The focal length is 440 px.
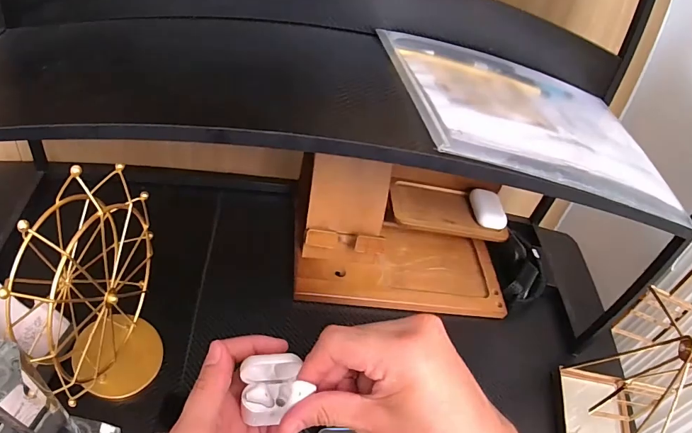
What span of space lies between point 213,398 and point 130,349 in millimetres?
203

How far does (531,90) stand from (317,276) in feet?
1.058

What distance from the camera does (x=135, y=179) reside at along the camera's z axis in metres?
0.570

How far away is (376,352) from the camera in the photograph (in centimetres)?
21.9

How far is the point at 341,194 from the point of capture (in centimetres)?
48.9

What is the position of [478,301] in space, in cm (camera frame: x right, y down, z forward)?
(17.0, 10.0, 52.5)

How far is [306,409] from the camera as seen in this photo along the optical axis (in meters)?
0.236

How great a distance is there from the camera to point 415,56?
0.401m

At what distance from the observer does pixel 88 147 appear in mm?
604

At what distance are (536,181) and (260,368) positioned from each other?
23.5cm

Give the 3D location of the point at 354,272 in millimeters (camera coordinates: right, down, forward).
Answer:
(10, 64, 502)

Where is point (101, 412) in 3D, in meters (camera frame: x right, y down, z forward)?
(-0.211, 0.170, 0.308)

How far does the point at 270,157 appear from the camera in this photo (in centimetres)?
68.1

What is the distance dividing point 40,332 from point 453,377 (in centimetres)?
39.3

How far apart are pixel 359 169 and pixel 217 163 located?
0.859 feet

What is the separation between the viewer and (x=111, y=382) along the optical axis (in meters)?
0.342

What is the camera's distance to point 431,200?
544 mm
